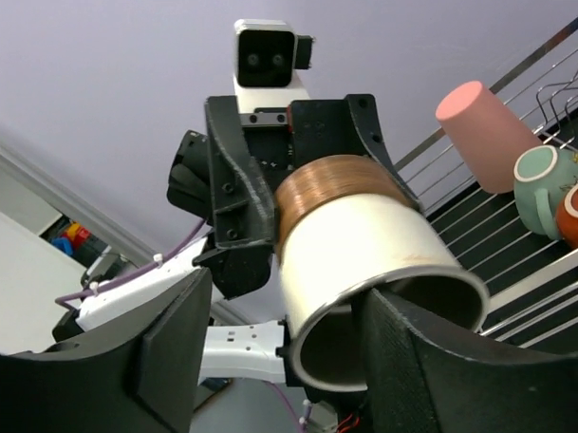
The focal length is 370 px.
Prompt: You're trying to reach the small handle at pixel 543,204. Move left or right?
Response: right

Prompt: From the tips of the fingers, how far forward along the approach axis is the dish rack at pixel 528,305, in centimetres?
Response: approximately 8.4 centimetres

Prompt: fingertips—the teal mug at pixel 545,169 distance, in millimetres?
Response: approximately 343 millimetres

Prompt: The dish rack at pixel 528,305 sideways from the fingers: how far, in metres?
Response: right 0.235 metres

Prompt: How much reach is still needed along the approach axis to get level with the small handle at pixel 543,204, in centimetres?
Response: approximately 16.1 centimetres

